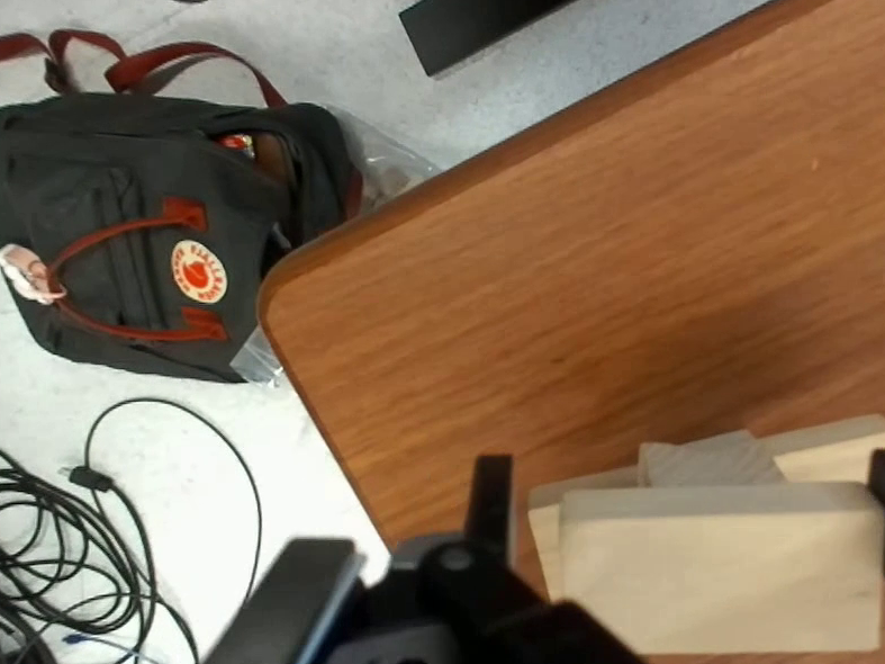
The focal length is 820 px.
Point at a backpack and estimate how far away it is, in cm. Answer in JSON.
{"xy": [144, 234], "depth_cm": 76.4}
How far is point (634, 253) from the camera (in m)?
0.220
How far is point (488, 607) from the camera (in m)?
0.105
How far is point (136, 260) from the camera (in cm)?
77.5
